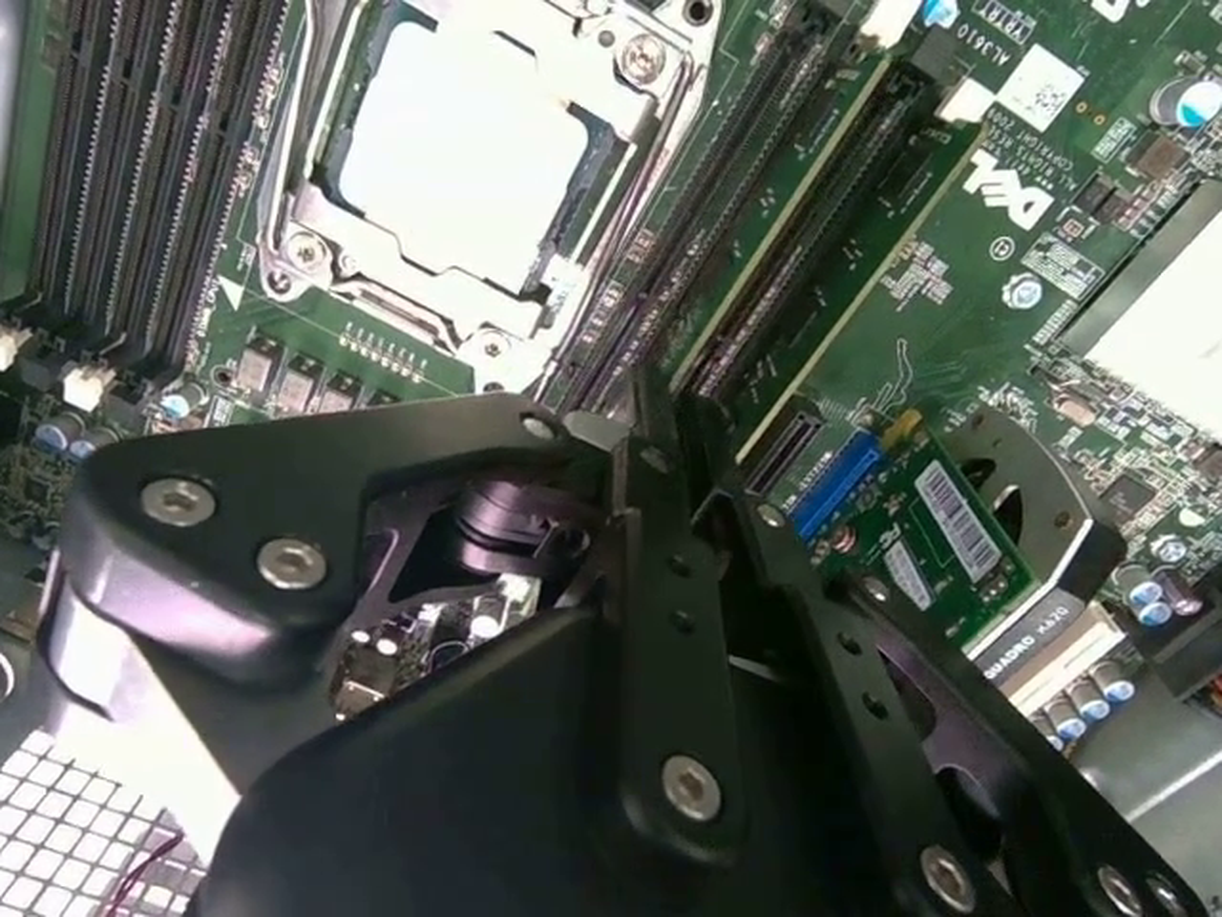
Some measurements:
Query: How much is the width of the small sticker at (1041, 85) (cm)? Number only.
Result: 1.3
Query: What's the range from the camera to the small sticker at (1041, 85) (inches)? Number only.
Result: 5.9
